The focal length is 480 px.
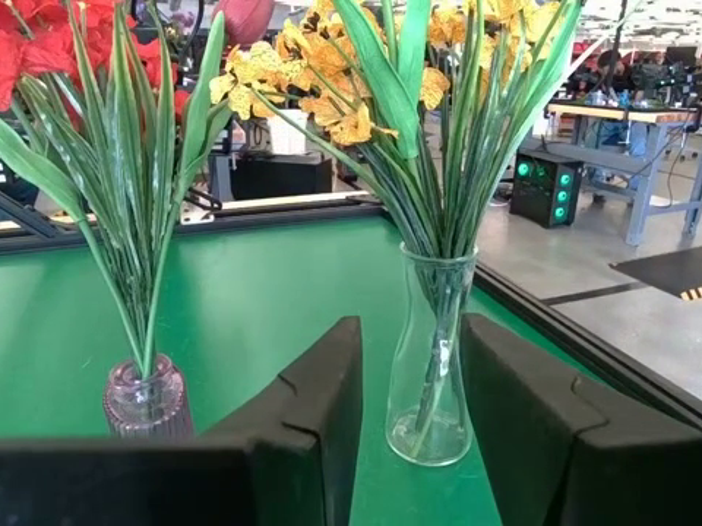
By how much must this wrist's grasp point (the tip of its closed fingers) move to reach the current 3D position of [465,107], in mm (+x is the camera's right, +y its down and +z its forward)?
(46, -97, 129)

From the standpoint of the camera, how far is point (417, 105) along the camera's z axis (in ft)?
0.769

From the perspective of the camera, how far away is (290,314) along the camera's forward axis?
0.499 m

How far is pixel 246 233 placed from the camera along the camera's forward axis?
2.464 feet

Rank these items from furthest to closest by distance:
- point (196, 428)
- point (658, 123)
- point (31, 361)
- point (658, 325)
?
point (658, 123)
point (658, 325)
point (31, 361)
point (196, 428)

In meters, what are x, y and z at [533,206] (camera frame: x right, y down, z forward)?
(1.418, -0.439, 3.662)

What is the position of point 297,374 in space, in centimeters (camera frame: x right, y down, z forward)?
(-0.8, 1.8, 7.6)

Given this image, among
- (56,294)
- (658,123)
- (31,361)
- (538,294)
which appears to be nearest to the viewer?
(31,361)

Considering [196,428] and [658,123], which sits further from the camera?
[658,123]

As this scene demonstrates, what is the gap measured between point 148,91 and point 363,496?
264 millimetres

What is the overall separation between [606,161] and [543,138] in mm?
728

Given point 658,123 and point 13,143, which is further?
point 658,123

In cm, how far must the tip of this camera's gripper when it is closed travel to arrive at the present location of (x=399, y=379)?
21.0

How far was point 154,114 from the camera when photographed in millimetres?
258

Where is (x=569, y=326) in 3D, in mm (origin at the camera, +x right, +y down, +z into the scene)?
(210, 61, 451)

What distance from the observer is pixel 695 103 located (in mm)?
3009

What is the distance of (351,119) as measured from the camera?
23.4cm

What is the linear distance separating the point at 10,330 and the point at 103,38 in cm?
35.7

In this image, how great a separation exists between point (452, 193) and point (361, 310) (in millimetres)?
276

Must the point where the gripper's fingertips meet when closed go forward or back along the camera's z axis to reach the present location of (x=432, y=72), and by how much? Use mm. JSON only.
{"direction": "forward", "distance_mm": 126}

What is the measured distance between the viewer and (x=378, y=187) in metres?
0.259

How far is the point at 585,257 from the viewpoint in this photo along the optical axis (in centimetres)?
296.6

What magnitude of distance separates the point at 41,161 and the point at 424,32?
0.211 metres

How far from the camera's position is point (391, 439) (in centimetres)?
32.6

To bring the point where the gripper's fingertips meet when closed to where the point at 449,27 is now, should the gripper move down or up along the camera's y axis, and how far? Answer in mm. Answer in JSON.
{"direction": "up", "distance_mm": 135}

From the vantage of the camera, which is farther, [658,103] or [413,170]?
[658,103]

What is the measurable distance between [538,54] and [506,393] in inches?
8.32
